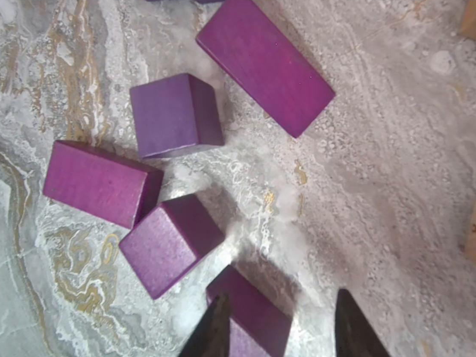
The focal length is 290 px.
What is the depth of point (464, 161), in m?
0.131
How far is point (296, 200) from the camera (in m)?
0.144
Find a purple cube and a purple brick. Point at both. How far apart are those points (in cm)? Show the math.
Purple cube: at (105, 184), depth ~ 14.8 cm
Purple brick: at (242, 40), depth ~ 13.0 cm
Offset across the image ~ 9.6 cm
Depth offset = 14.8 - 13.0 = 1.8 cm
Distance = sqrt(offset across the image**2 + depth offset**2) = sqrt(9.6**2 + 1.8**2) = 9.8 cm
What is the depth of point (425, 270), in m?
0.132
